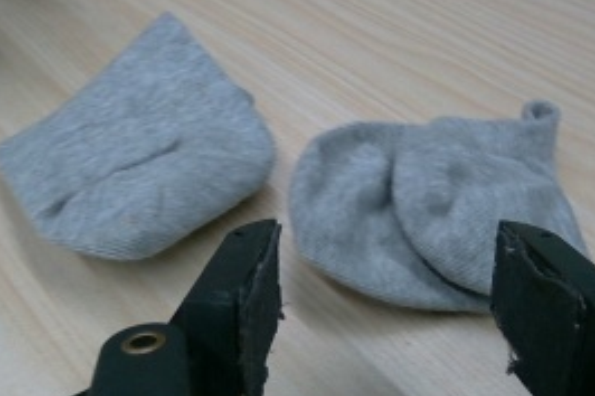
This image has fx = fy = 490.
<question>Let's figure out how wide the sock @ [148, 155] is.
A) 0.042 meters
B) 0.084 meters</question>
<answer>B) 0.084 meters</answer>
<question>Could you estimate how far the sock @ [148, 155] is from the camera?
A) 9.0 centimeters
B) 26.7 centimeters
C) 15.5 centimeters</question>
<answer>C) 15.5 centimeters</answer>
